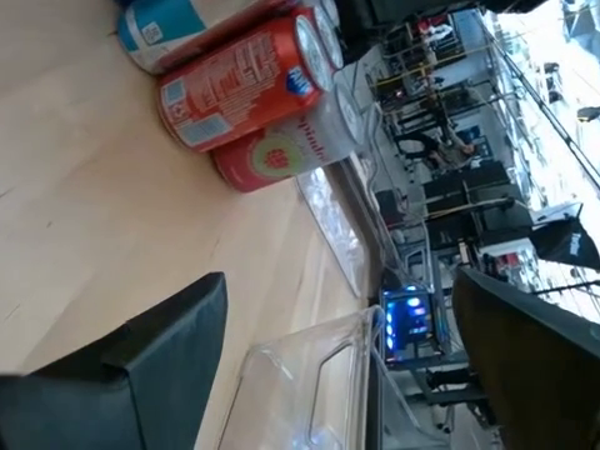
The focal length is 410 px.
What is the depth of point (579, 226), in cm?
253.3
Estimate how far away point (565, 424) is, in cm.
6.8
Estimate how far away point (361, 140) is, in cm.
33.5
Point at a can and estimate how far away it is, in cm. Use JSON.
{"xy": [263, 79], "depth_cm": 26.4}
